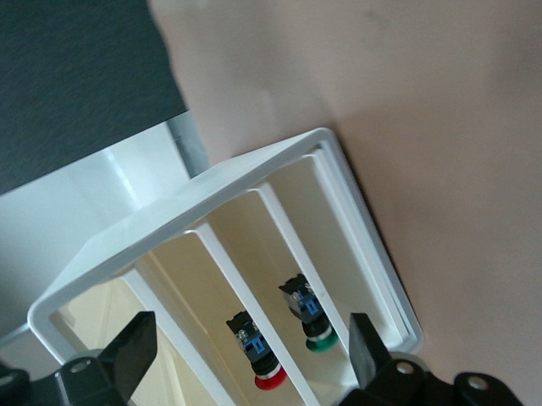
### Find the distance between pixel <477, 110> and pixel <471, 174>. (in mm) Format: JSON
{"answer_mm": 47}

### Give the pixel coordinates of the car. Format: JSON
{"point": null}

### Is the red button less than 200 millimeters out from the lens? Format: JSON
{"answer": false}

